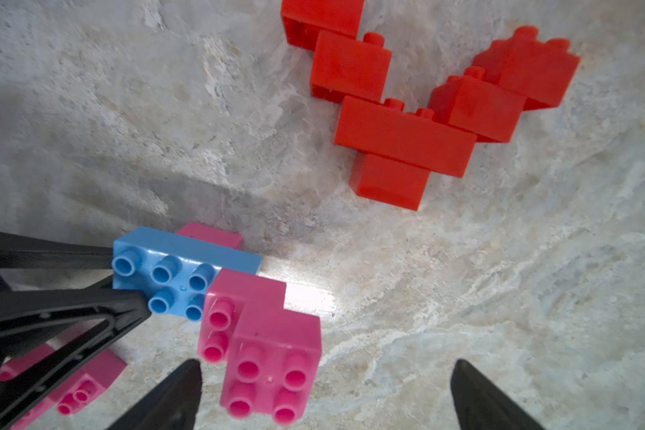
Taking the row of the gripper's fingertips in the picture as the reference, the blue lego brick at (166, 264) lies above it.
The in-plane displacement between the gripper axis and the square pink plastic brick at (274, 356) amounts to 0.02m to the left and 0.01m up.
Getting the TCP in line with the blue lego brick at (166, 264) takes 0.07m to the left and 0.02m up.
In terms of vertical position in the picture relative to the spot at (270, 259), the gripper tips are further down.
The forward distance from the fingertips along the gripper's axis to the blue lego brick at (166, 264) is 0.03m.
